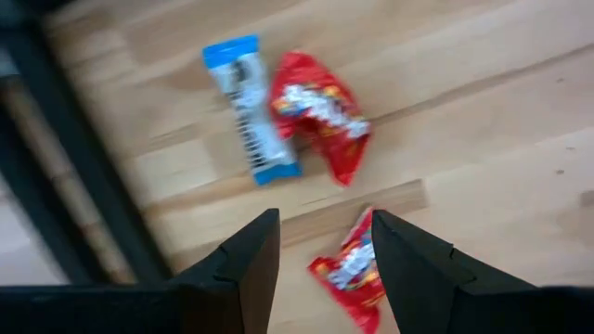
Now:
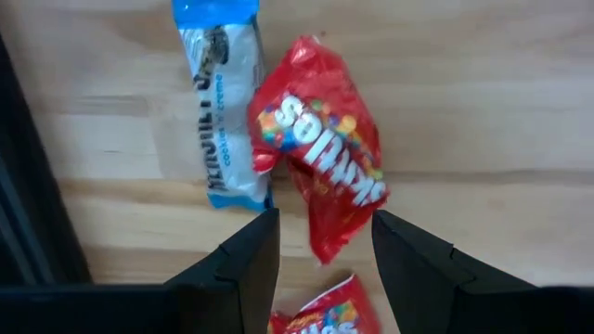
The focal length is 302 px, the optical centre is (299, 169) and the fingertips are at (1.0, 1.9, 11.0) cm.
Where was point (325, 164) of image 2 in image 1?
[323, 115]
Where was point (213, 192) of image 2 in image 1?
[257, 170]
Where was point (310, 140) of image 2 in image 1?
[310, 104]
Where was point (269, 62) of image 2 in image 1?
[271, 74]
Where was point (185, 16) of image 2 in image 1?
[212, 60]
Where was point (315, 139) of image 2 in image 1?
[313, 103]
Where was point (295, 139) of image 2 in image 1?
[301, 107]
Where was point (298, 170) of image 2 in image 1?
[309, 130]
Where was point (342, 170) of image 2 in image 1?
[336, 117]
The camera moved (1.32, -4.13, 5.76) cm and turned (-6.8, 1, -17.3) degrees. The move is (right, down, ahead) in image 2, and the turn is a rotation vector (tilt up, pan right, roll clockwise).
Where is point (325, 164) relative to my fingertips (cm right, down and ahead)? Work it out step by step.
In image 1: (323, 115)
Lens distortion: small
Without the rotation = (323, 115) rotated by (6.8, -1, 17.3) degrees = (339, 87)
Shift in y = 87 − 164 = -77 px
Pixels from centre = 87 − 169 = -82 px
Depth = (focal length × move down − pixels from centre × move ahead) ÷ shift = (302 × (-4.13) − (-82) × 5.76) ÷ (-77) = (-1247.26 − (-472.32)) ÷ (-77) = -774.94 ÷ (-77) = 10.1 cm
Right of the camera = (x − centre x) × depth ÷ focal length = (325 − 299) × 10.1 ÷ 302 = 0.9 cm
Down from the camera = (y − centre y) × depth ÷ focal length = (164 − 169) × 10.1 ÷ 302 = -0.2 cm
From the fingertips = (right, down, depth) − fingertips = (0.9, -0.2, 10.1) − (1.0, 1.9, 11.0) = (-0.1, -2.1, -0.9) cm
If I closed now, would that point be between the fingertips? no
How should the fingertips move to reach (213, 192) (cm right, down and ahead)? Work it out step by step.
In image 1: (257, 170)
Lens distortion: small
Without the rotation = (257, 170) rotated by (6.8, -1, 17.3) degrees = (258, 121)
Shift in y = 121 − 192 = -71 px
Pixels from centre = 121 − 169 = -48 px
Depth = (focal length × move down − pixels from centre × move ahead) ÷ shift = (302 × (-4.13) − (-48) × 5.76) ÷ (-71) = (-1247.26 − (-276.48)) ÷ (-71) = -970.78 ÷ (-71) = 13.7 cm
Right of the camera = (x − centre x) × depth ÷ focal length = (213 − 299) × 13.7 ÷ 302 = -3.9 cm
Down from the camera = (y − centre y) × depth ÷ focal length = (192 − 169) × 13.7 ÷ 302 = 1.0 cm
From the fingertips = (right, down, depth) − fingertips = (-3.9, 1.0, 13.7) − (1.0, 1.9, 11.0) = (-4.9, -0.9, 2.7) cm
If I closed now, would that point be between the fingertips? no
